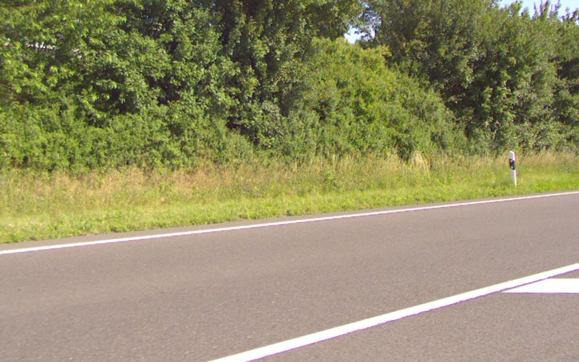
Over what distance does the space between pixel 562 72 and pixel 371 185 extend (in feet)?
52.1

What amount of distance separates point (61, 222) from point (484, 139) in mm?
18181

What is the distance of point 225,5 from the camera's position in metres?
14.0

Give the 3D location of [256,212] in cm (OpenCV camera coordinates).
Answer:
(-58, 51, 930)

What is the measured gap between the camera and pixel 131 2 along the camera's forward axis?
12.2 m

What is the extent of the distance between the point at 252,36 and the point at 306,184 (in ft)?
14.4

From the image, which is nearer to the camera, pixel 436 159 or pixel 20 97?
pixel 20 97

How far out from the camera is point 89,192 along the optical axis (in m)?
9.20

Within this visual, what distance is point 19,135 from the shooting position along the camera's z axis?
10.3 metres

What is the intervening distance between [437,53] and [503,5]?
16.5 ft

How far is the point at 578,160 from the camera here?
22.9m

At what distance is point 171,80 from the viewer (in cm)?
1253

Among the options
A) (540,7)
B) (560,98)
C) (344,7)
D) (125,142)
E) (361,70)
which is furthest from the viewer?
(540,7)

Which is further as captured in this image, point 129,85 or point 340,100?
point 340,100

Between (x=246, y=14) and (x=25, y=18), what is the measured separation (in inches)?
229

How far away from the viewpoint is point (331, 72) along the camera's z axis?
17619 mm

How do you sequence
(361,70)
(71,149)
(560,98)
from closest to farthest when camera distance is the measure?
1. (71,149)
2. (361,70)
3. (560,98)

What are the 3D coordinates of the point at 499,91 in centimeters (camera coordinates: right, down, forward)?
(747, -317, 2062)

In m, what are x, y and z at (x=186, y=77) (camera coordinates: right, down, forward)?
(-2.52, -2.41, 12.76)

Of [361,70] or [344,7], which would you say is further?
[361,70]

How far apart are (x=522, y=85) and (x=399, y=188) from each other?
11.1m

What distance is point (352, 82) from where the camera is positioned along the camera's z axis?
17.2 metres

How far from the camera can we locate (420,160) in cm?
1845
